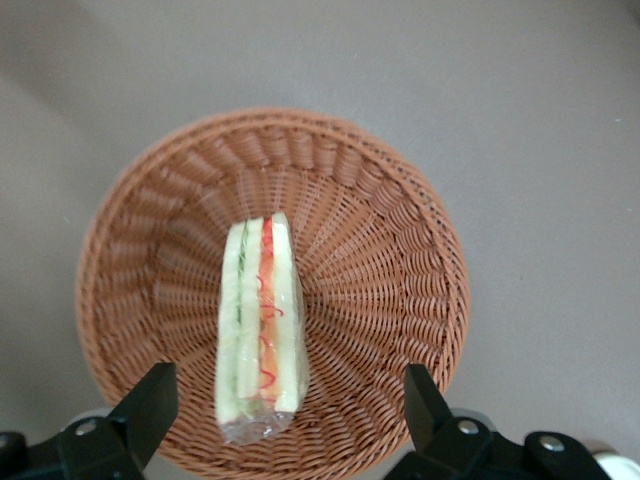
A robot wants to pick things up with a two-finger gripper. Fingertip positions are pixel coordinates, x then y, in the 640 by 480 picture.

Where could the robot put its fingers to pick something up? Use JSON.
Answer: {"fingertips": [[204, 324], [316, 317]]}

